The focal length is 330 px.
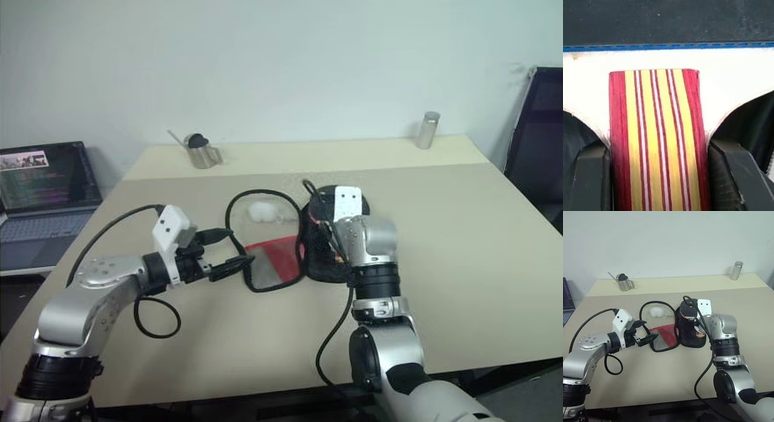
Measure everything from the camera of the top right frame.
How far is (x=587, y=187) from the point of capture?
67mm

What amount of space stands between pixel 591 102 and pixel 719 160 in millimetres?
38

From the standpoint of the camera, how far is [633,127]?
0.279ft

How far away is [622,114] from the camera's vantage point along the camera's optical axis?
88 millimetres

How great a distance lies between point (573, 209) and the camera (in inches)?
2.44

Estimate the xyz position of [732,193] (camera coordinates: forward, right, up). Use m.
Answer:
(0.069, 0.013, -0.018)

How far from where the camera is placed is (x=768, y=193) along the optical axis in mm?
69

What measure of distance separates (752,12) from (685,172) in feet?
0.188

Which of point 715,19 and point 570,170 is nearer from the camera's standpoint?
point 570,170

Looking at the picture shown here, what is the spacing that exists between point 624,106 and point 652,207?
0.028 metres

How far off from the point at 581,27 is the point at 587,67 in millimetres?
13

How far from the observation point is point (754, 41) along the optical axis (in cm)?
10.6

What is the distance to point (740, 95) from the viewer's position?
97 mm

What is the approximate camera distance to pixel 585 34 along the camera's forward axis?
0.320 feet

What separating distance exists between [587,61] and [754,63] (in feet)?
0.162

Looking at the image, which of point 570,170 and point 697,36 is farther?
point 697,36

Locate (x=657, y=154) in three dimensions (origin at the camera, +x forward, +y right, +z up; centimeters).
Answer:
(8.1, -0.3, -1.2)

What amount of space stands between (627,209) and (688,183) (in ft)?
0.051

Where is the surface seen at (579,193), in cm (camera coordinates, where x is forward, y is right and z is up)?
(6.5, -1.8, -1.8)

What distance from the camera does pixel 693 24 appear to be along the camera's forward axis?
0.339ft
